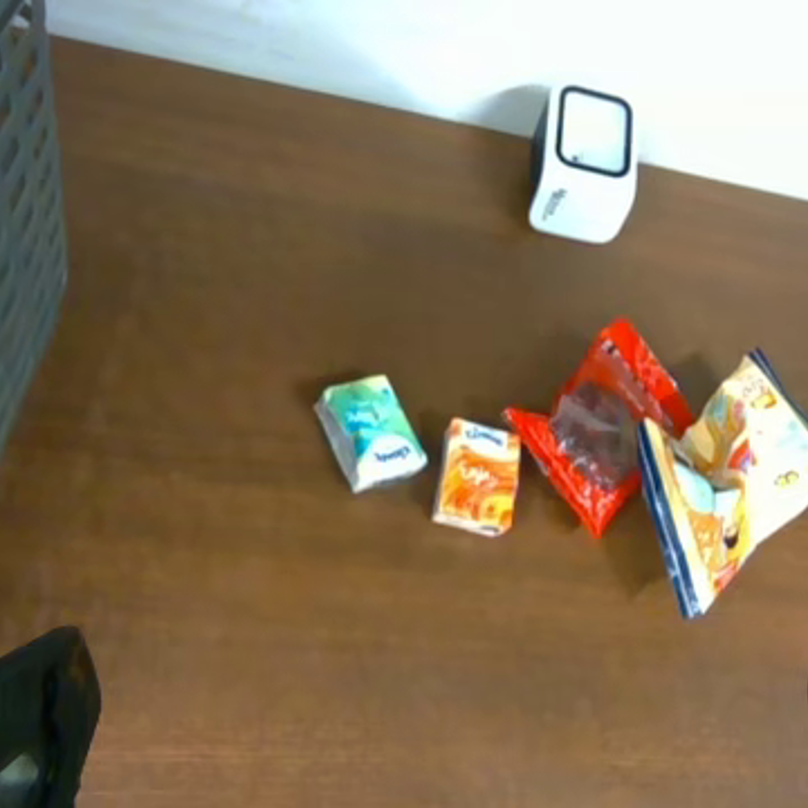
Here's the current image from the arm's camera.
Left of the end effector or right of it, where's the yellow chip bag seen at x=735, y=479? right
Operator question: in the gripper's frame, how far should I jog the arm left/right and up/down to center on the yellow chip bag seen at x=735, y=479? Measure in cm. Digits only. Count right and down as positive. 18.9, 19.5
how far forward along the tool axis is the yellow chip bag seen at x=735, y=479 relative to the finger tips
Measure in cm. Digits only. 35.8
